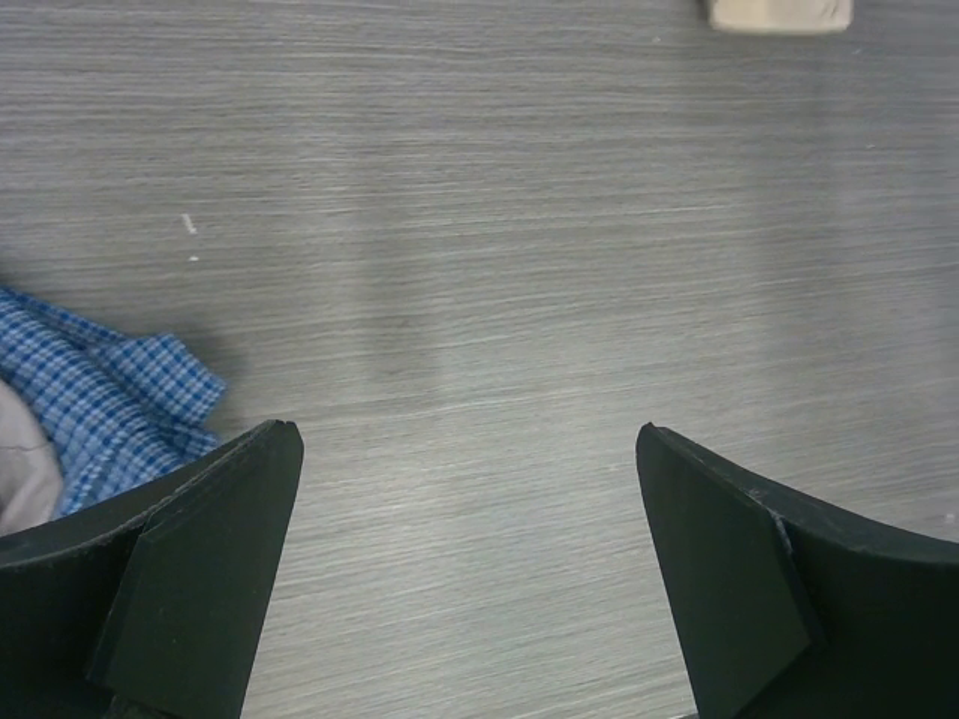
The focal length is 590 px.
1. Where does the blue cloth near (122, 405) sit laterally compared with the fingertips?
15.3cm to the left
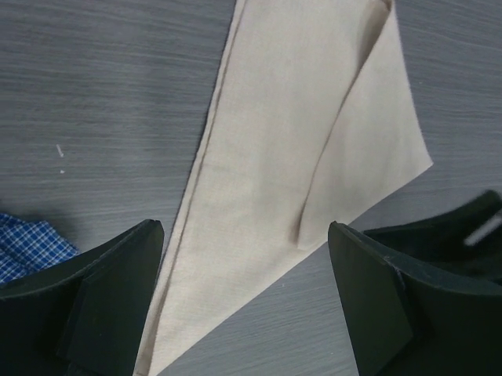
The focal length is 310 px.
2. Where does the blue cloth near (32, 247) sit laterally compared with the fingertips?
16.7cm to the left
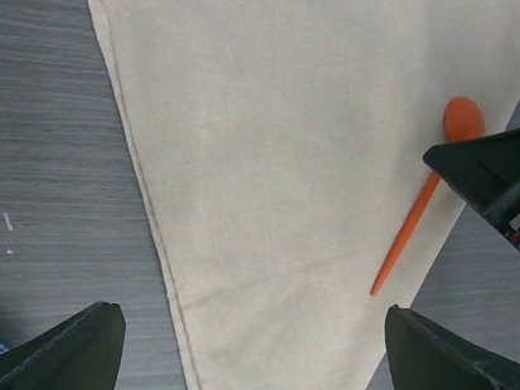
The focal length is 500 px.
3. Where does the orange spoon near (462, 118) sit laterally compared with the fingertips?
16.2cm to the right
